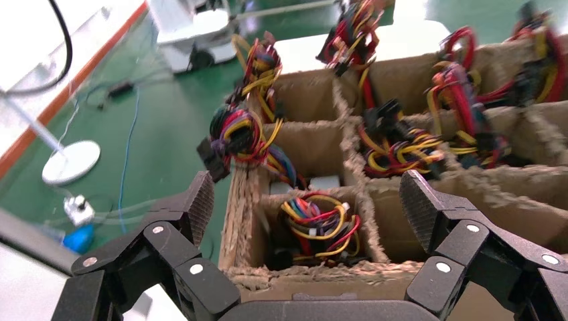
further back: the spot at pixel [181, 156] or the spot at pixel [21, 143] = the spot at pixel [21, 143]
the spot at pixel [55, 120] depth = 2.49 m
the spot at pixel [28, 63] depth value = 2.37 m
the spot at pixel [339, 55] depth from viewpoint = 0.35 m
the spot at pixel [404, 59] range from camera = 0.35 m
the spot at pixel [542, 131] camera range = 0.27 m
